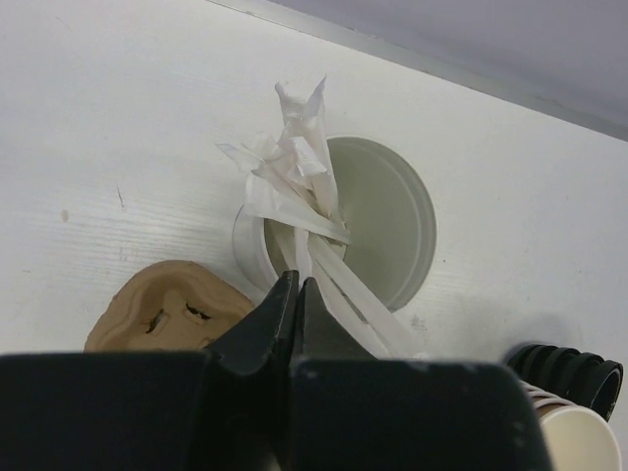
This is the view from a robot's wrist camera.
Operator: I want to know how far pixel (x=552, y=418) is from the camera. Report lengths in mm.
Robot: 258 millimetres.
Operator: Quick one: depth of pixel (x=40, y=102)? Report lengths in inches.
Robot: 12 inches.
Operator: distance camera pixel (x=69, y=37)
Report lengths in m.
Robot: 0.32 metres.
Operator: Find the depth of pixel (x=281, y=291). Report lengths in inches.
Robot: 5 inches.
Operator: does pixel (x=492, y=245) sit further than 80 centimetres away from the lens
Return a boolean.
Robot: False
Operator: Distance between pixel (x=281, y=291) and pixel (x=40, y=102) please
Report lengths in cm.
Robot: 31 centimetres.
